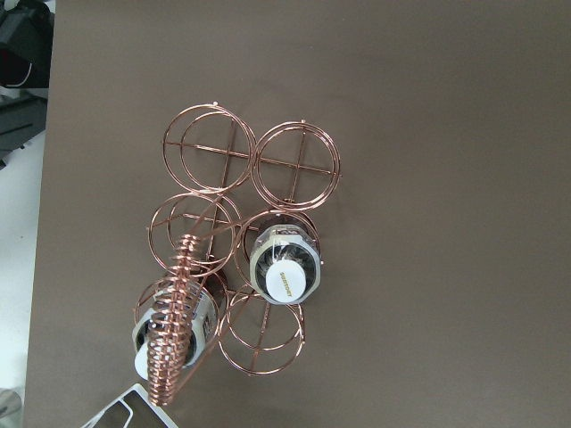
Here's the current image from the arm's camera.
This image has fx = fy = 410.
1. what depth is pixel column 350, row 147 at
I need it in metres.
0.511 m.
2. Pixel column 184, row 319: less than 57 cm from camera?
Yes.
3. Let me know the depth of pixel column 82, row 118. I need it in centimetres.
51.8 cm.
